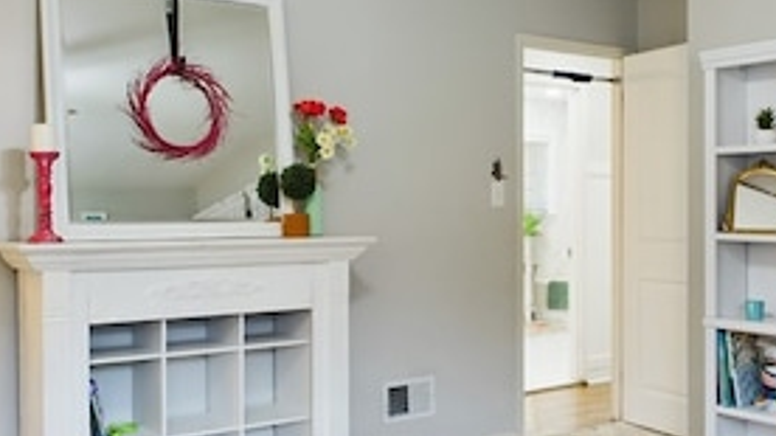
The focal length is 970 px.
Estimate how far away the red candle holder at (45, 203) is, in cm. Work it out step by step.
Edges: (43, 151), (45, 243)
Physical span ≈ 30.4 cm
Span in pixels = √((45 - 43)² + (243 - 151)²) = 92 px
Distance from the camera = focal length · physical span / span in pixels = 970 · 30.4 / 92 = 320.5 cm
